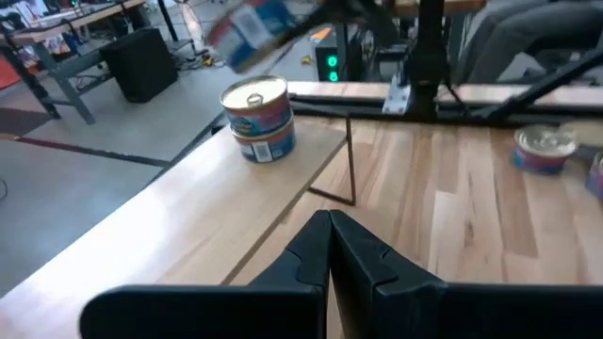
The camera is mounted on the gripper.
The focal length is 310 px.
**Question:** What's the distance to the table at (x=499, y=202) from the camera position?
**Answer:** Its depth is about 474 millimeters.

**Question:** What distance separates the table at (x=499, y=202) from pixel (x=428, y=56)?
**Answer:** Somewhere around 289 millimeters.

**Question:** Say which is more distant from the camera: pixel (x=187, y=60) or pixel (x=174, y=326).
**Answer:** Pixel (x=187, y=60), it's more distant.

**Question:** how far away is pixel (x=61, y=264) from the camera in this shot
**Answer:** The depth is 327 millimeters.

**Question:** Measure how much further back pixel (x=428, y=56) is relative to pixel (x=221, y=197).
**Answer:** 195 millimeters more distance.

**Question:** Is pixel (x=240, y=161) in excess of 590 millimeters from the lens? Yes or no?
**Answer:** no

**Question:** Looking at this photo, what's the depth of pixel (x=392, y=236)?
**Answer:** 461 millimeters.

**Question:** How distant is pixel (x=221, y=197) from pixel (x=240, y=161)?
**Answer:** My estimate is 69 millimeters.

